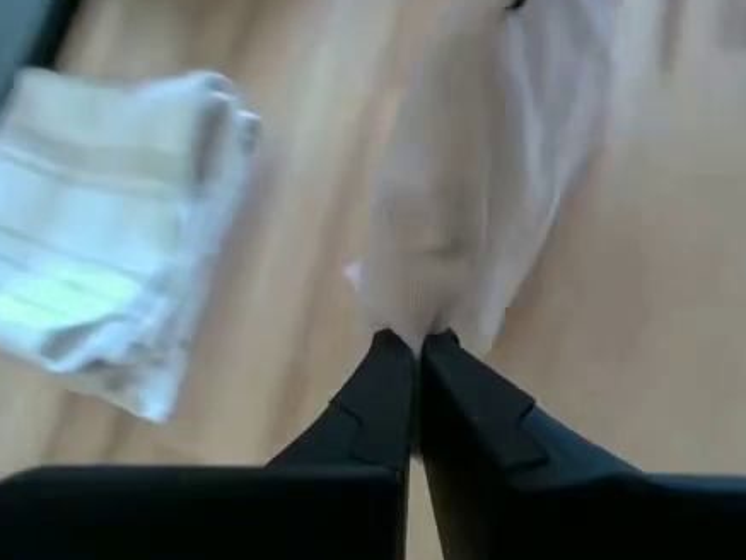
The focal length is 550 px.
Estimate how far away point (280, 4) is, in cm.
39.2
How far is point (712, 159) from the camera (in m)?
0.260
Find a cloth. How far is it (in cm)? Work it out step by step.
Location: (55, 267)
Edges: (24, 359), (141, 84)
Span in the image = √((141 - 24)² + (359 - 84)²) = 299 px
Real span ≈ 18.6 cm
Distance = focal length × real span / span in the image = 550 × 18.6 / 299 = 34.2 cm
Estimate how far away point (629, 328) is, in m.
0.253
